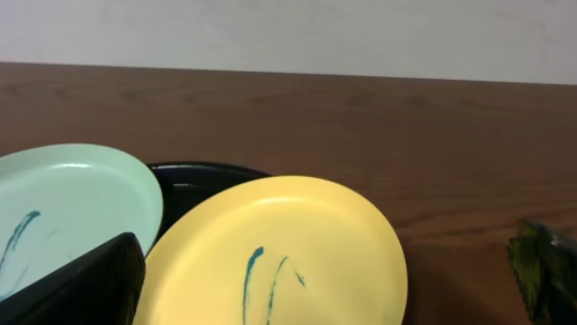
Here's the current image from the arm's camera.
[request] Ignoring left-right and up-down, how far ahead of the fingers along the tool axis is the pale mint round plastic plate located at (46, 201) (mm)?
[reply] 186
[request] Test item: indicate whether the yellow plate located at (280, 259) is located left or right of the gripper.
[reply] left
[request] Relative to the TCP, is the pale mint round plastic plate located at (46, 201) off to the right?
[reply] No.
[request] What's the forward offset of the yellow plate located at (280, 259) from the fingertips along the tool axis (mm)?
[reply] 137
[request] What is the up/down distance the TCP must travel in the tool frame to align with the yellow plate located at (280, 259) (mm)? Positive means up.
[reply] -138
